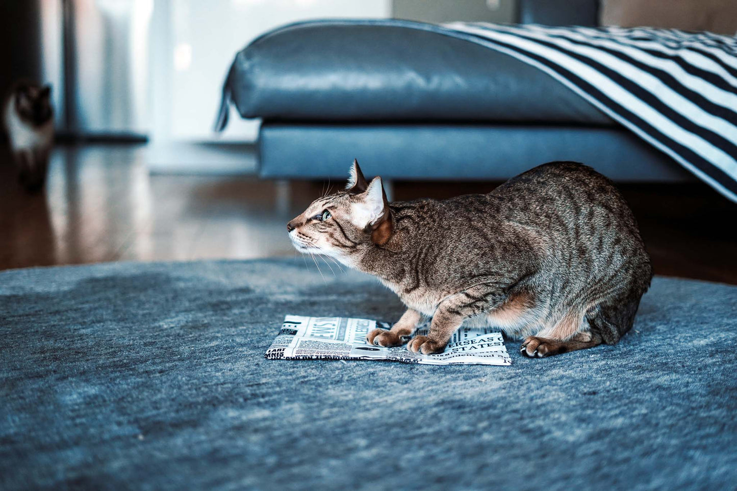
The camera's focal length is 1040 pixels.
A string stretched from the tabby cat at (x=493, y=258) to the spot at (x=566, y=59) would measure 555 mm.
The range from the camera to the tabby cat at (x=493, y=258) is 1115 mm.
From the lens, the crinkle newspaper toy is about 1121 mm away.
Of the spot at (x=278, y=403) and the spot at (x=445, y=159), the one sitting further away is the spot at (x=445, y=159).
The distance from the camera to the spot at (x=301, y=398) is 982 mm.
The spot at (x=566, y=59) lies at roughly 1556 mm from the camera.
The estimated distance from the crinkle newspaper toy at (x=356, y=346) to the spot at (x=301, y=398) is 151 mm.
